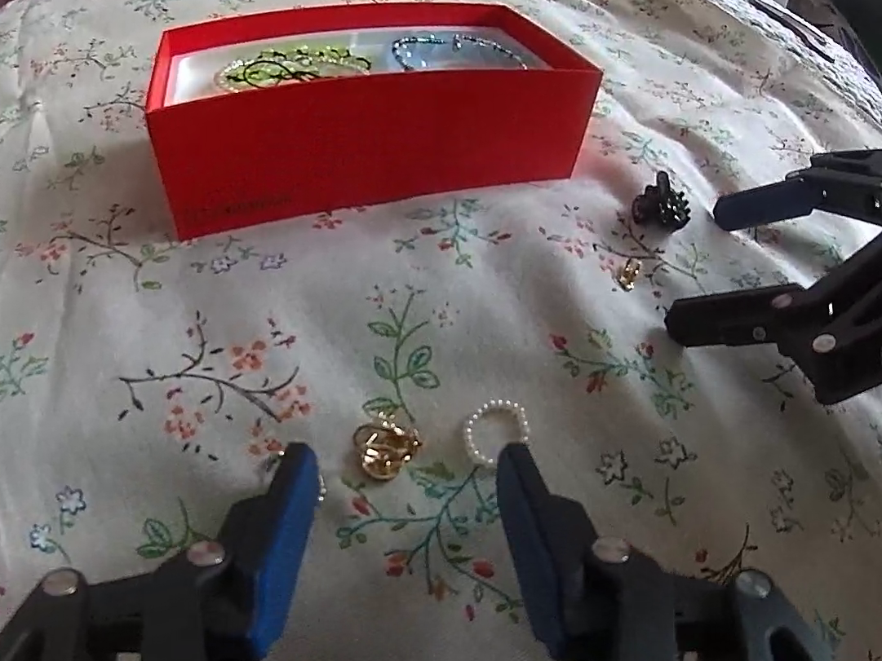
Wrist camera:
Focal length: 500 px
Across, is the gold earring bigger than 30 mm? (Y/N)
N
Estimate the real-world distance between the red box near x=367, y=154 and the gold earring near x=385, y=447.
106 mm
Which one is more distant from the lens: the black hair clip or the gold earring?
The black hair clip
